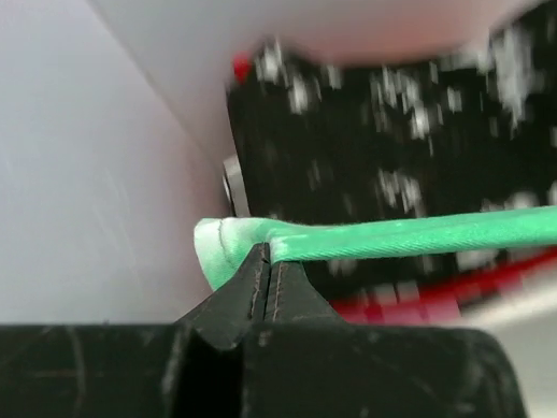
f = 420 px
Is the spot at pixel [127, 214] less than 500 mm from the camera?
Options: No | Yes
Yes
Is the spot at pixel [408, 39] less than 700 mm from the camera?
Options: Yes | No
Yes
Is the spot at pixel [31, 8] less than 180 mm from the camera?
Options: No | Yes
No
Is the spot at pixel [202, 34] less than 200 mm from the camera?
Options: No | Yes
No
